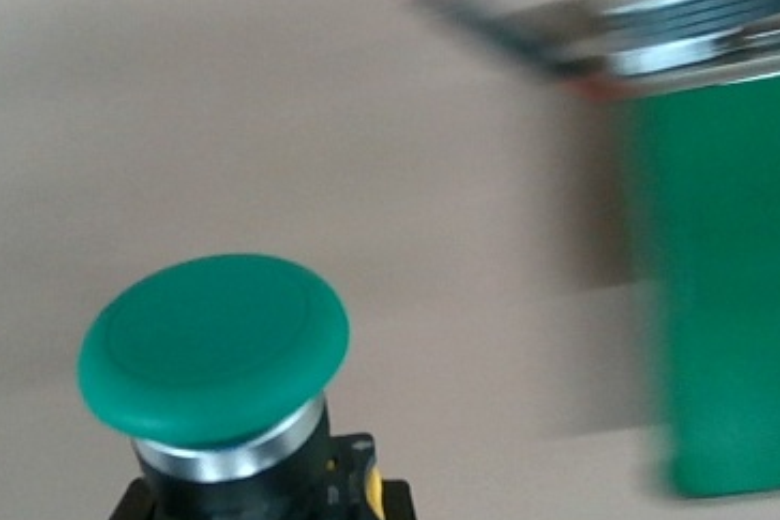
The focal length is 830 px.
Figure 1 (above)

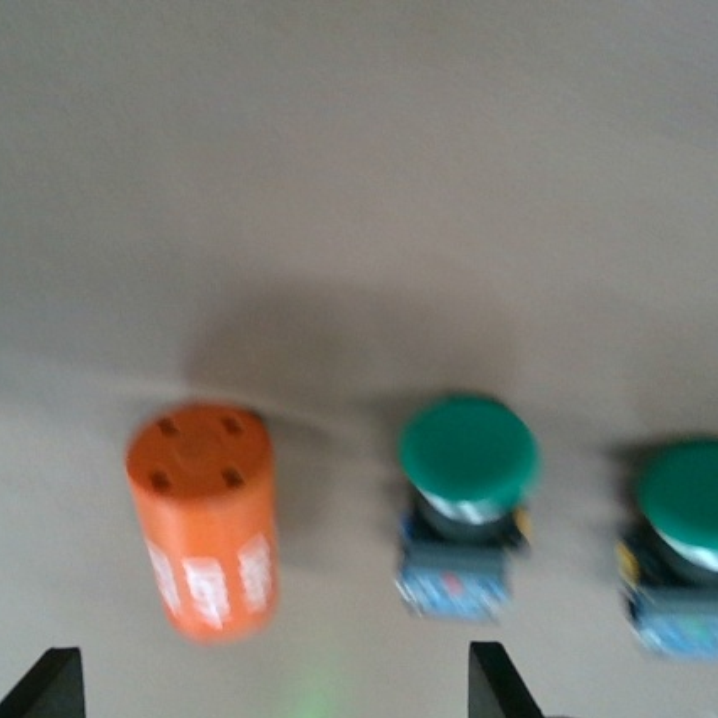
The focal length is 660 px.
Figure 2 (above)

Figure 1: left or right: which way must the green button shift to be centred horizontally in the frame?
right
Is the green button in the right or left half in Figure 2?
right
